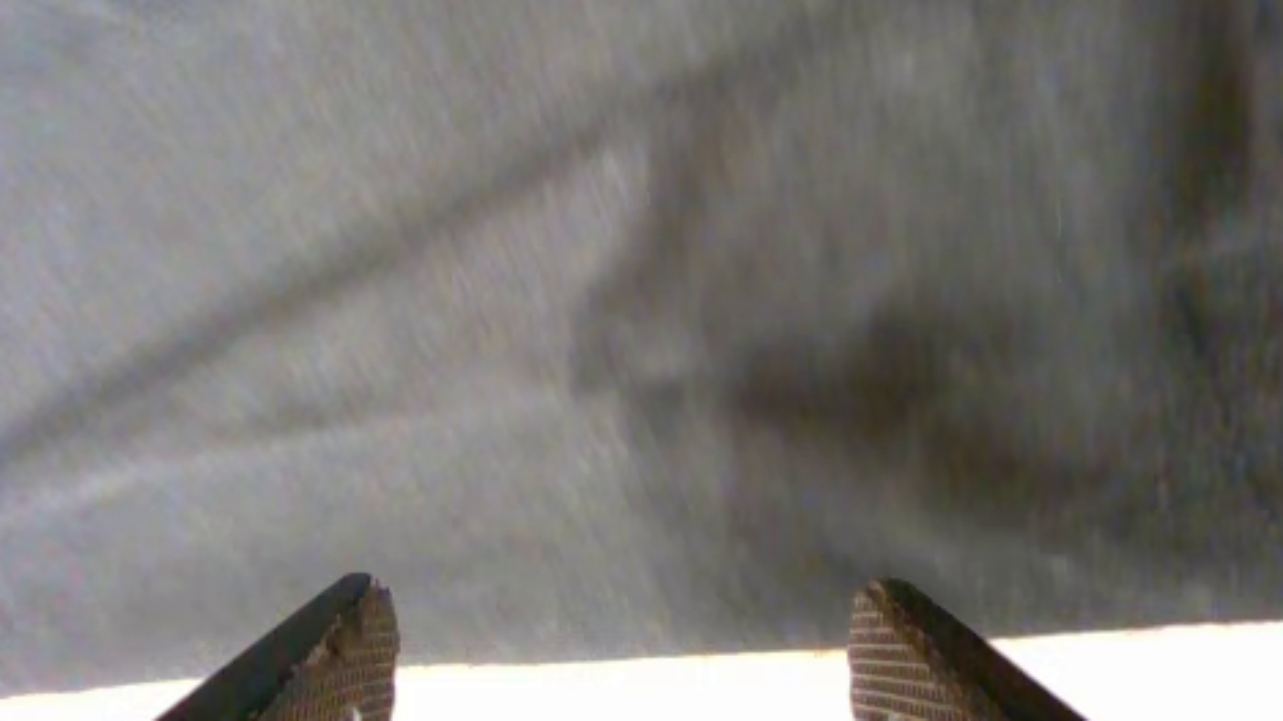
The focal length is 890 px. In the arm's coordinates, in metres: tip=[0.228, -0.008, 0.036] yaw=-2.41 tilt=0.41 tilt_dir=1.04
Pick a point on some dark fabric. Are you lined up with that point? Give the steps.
Dark fabric: at (631, 220)
Going straight down, the gripper lands at: (742, 381)
Gap right in the picture ≈ -0.017 m
Gap up in the picture ≈ 0.022 m
Picture right, in the arm's axes = (cos(yaw), sin(yaw)) = (cos(-2.41), sin(-2.41)) = (-0.744, -0.668)
Picture up, in the arm's axes = (-sin(yaw), cos(yaw)) = (0.668, -0.744)
Move = gap right · picture right + gap up · picture up = -0.017 · (-0.744, -0.668) + 0.022 · (0.668, -0.744) = (0.027, -0.005) m
New position = tip + move = (0.228, -0.008) + (0.027, -0.005) = (0.255, -0.013) m
Distance to move = √(0.027² + (-0.005)²) = 0.027 m
Lined up (within 0.02 m)? 0.027 ≥ 0.02, so no
